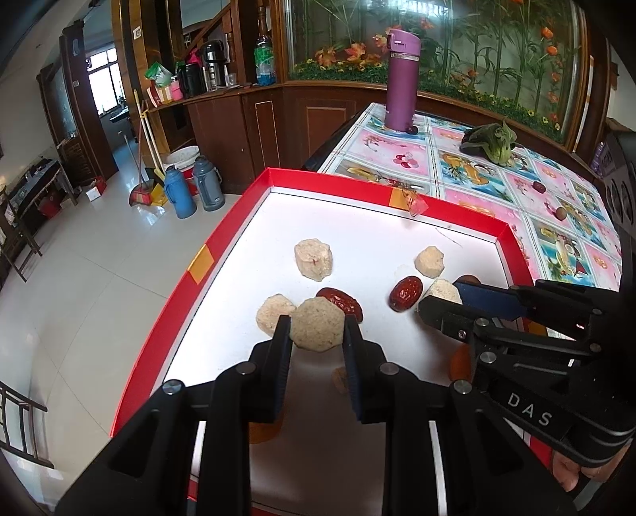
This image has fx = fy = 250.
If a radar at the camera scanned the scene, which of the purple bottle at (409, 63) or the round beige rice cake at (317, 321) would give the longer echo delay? The purple bottle.
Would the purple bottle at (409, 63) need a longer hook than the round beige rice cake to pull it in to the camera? Yes.
